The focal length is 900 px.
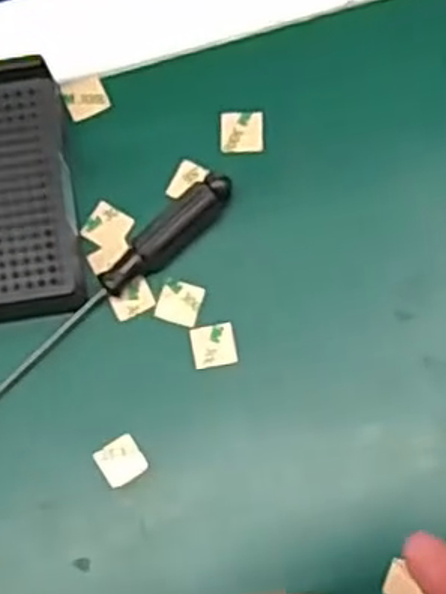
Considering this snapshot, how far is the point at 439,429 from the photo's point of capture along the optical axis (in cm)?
32.0

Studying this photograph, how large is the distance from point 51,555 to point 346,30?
0.230 m

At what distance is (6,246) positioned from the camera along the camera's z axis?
337mm

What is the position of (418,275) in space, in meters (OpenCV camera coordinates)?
(0.074, -0.008, 0.341)

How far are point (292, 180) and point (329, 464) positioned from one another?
11.0 centimetres

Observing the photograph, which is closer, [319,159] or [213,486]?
[213,486]

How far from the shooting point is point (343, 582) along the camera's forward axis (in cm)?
30.9

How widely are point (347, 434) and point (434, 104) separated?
133 mm

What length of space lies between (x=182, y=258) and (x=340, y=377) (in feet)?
0.244

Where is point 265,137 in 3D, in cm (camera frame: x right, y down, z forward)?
(1.6, -6.0, 35.8)

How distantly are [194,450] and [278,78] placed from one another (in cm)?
14.8

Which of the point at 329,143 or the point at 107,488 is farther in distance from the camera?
the point at 329,143

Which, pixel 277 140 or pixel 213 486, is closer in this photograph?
pixel 213 486

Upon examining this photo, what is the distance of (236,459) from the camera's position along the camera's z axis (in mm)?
324

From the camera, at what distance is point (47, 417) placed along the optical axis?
331 millimetres

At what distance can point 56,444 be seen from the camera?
12.92 inches

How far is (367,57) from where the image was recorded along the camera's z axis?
14.37 inches

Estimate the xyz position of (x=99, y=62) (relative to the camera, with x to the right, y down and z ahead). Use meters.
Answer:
(-0.047, -0.089, 0.368)

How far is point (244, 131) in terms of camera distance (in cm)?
35.7

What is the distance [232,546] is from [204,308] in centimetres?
8.9

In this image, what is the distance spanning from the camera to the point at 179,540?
1.040 ft
